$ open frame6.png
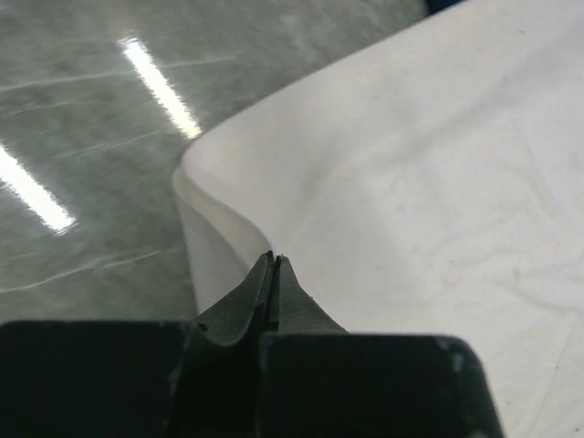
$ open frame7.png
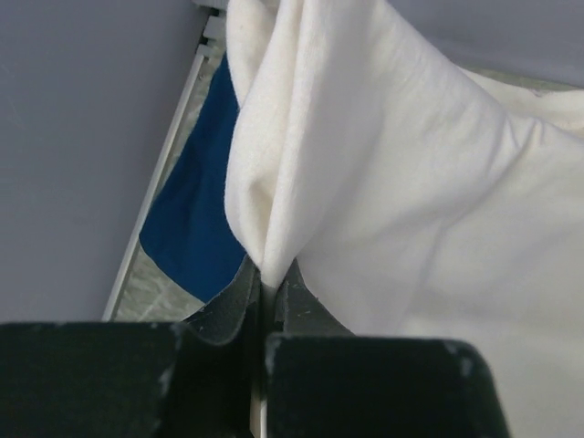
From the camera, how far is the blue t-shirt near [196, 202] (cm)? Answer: 29.6
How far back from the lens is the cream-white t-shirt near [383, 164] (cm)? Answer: 17.0
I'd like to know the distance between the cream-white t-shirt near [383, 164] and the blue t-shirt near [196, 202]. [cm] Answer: 17.6
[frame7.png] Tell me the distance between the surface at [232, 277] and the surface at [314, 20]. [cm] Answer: 19.5
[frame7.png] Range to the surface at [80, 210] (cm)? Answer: 34.1
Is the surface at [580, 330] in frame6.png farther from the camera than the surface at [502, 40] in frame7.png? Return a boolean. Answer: True
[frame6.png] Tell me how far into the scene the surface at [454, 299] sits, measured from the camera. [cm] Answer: 33.5
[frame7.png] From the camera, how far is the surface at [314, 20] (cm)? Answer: 12.4
